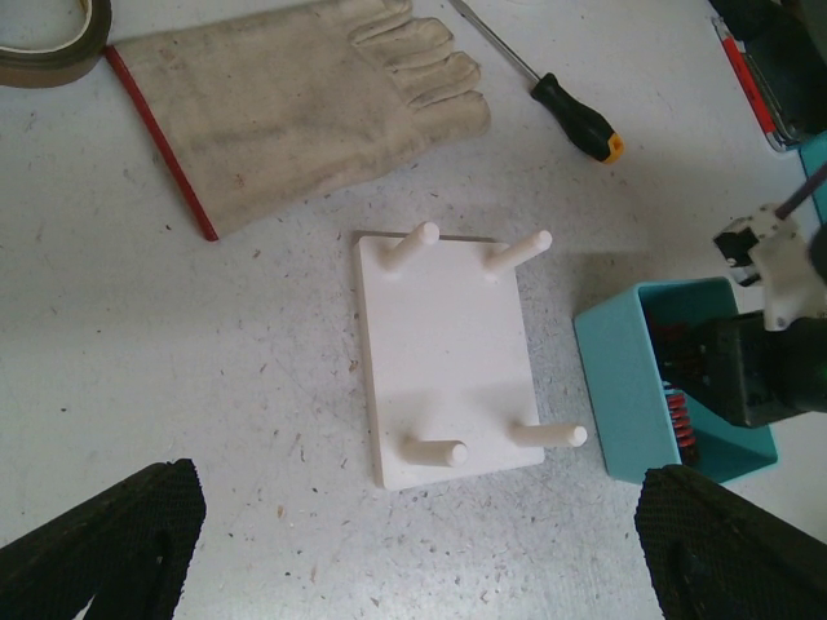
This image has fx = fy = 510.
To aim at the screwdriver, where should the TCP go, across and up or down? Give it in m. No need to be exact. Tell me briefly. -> Shift 0.14 metres to the right and 0.03 metres up.
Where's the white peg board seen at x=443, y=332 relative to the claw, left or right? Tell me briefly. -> Should be right.
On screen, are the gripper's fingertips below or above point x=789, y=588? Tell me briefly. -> The gripper's fingertips appear above point x=789, y=588 in the photo.
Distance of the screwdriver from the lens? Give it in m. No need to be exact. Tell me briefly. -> 0.44 metres.
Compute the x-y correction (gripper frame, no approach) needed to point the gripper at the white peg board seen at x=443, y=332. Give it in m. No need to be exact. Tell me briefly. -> It's 0.01 metres to the right and 0.08 metres down.
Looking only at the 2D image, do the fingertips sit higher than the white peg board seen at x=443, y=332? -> No.
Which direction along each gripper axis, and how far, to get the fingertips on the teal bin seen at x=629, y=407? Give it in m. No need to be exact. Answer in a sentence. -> Move the gripper 0.14 metres to the right, 0.14 metres down and 0.22 metres forward.
